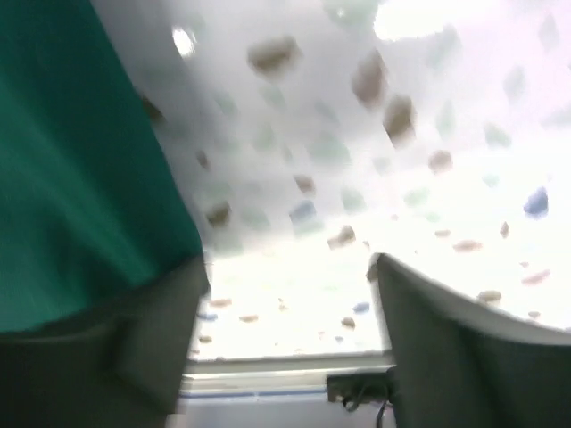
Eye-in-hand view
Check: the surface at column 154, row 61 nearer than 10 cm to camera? nope
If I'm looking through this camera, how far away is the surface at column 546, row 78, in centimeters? The surface at column 546, row 78 sits about 14.1 cm away.
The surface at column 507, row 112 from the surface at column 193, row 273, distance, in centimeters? It comes to 14.8 cm.
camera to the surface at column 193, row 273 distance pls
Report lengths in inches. Somewhere near 5.1 in.
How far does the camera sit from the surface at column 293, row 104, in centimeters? That's 14.8 cm.
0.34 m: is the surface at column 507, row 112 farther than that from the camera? nope
